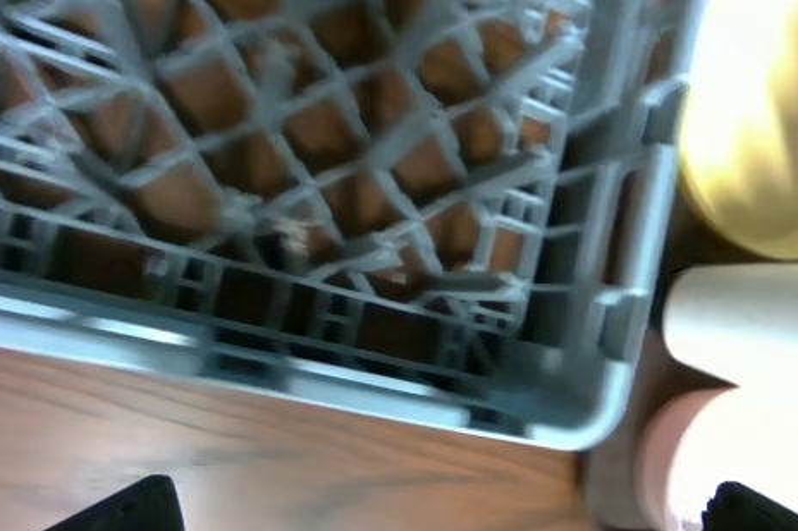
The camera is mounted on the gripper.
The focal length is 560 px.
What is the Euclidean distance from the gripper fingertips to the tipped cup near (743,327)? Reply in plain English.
Roughly 26.3 centimetres.
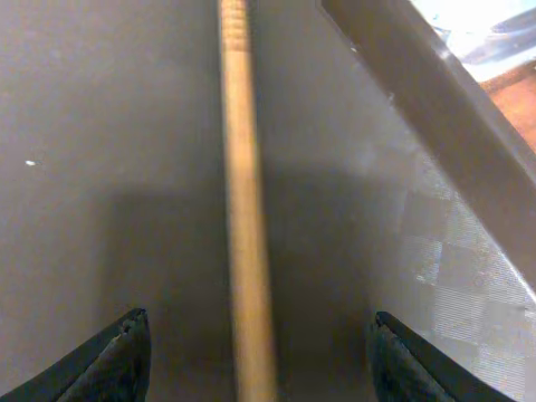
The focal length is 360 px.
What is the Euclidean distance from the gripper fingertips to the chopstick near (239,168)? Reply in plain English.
Roughly 4.6 centimetres.
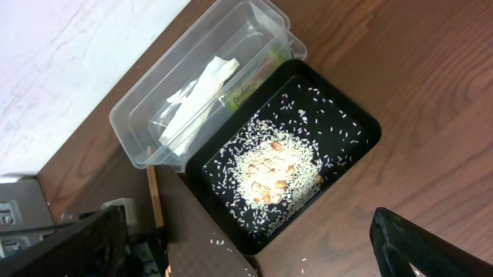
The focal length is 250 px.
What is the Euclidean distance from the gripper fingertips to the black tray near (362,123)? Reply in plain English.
Roughly 33.3 centimetres.
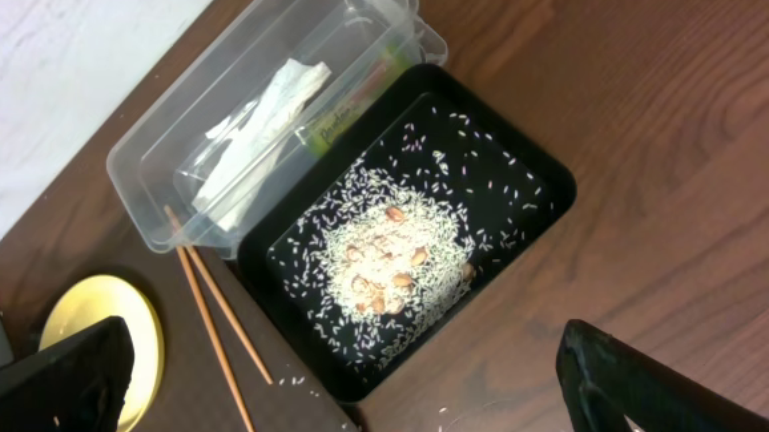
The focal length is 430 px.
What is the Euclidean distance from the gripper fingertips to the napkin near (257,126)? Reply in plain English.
Roughly 41.2 centimetres.
